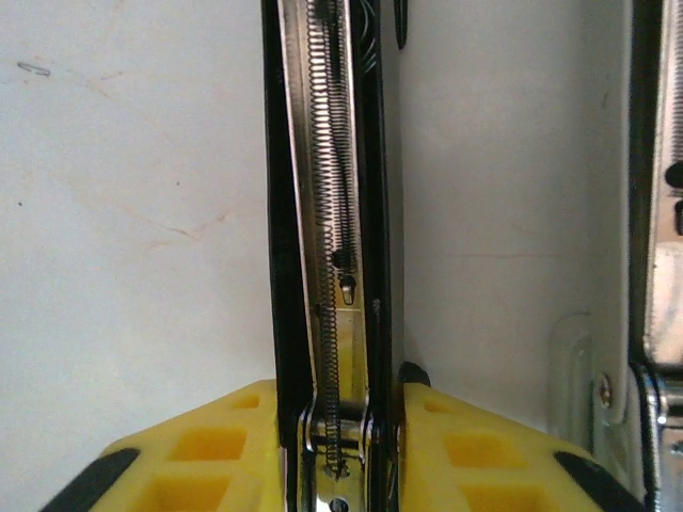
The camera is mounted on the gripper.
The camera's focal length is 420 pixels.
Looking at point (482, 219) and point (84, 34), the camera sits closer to point (482, 219).
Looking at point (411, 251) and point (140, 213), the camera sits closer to point (411, 251).
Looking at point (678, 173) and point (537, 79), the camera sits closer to point (678, 173).
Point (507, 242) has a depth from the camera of 9.3 cm.
